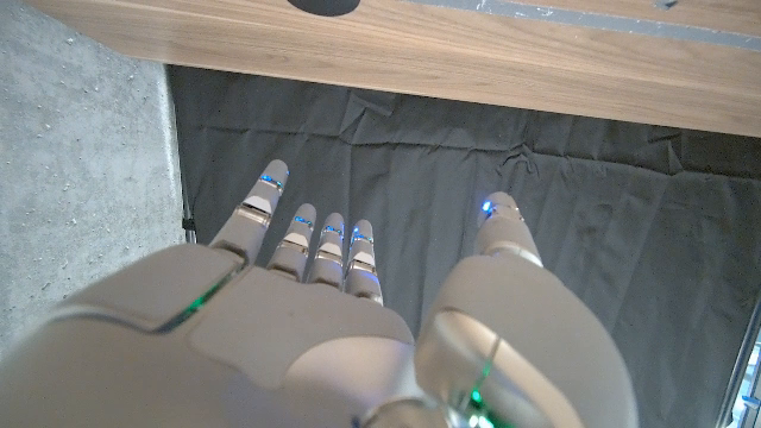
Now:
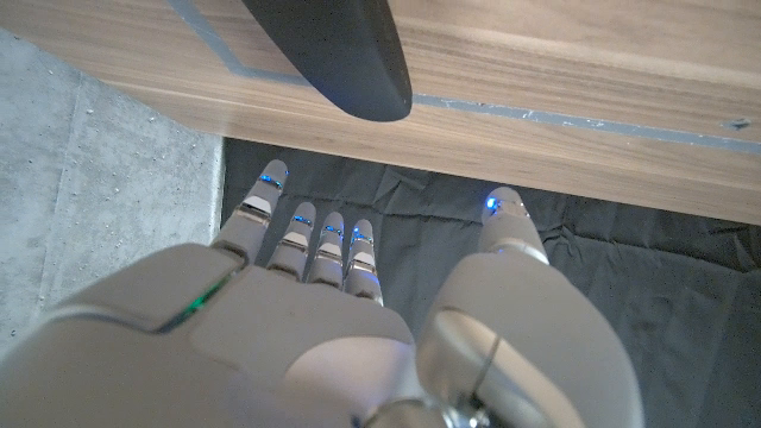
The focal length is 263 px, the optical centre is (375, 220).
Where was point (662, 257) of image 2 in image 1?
[608, 167]
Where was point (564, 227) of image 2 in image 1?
[524, 145]
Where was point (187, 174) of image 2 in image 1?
[130, 110]
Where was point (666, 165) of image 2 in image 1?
[610, 63]
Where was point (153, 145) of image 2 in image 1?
[81, 74]
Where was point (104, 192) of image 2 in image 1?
[32, 127]
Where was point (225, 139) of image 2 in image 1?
[167, 67]
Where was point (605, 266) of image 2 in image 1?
[559, 180]
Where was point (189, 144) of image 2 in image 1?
[125, 75]
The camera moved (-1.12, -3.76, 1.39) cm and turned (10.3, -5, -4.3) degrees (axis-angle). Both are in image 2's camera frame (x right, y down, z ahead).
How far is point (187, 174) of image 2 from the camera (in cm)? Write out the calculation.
Same point in image 1: (130, 110)
Lens distortion: small, but non-square pixels can throw off triangulation
Depth by eye ≈ 52.3 cm
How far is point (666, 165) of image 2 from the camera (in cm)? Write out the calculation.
Same point in image 1: (610, 63)
Lens distortion: small, but non-square pixels can throw off triangulation
Depth by eye ≈ 30.3 cm
